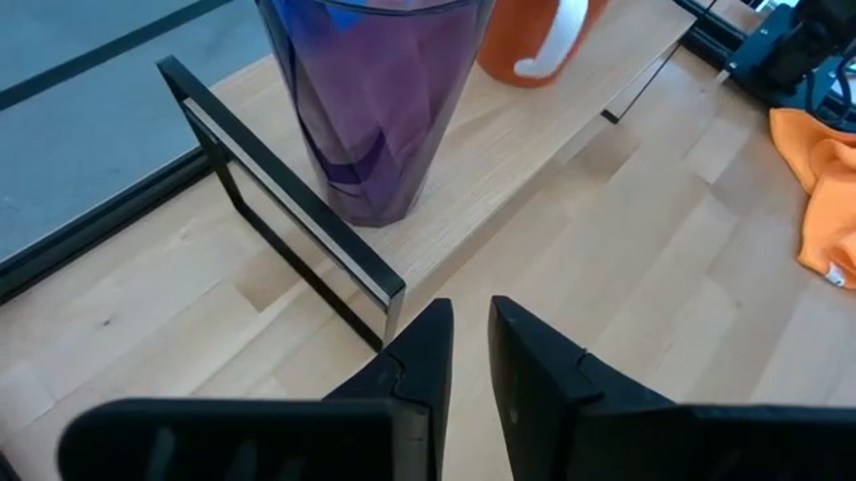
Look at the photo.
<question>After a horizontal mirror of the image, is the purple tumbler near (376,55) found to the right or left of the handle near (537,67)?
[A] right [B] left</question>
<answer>A</answer>
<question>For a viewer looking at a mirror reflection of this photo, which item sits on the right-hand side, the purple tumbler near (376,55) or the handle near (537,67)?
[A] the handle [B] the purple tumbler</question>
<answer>B</answer>
